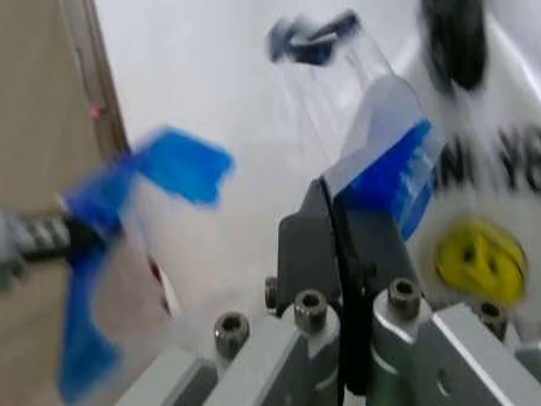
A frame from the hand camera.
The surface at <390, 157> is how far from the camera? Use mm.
Approximately 134 millimeters.

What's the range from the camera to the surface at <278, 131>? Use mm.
611 millimeters from the camera.

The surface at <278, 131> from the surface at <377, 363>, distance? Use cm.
Close to 53.5 centimeters.

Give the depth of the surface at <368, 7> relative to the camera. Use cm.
Somewhere near 46.1 centimeters.

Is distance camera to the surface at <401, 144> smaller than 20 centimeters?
Yep.

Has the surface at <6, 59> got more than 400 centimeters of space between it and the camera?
Nope.

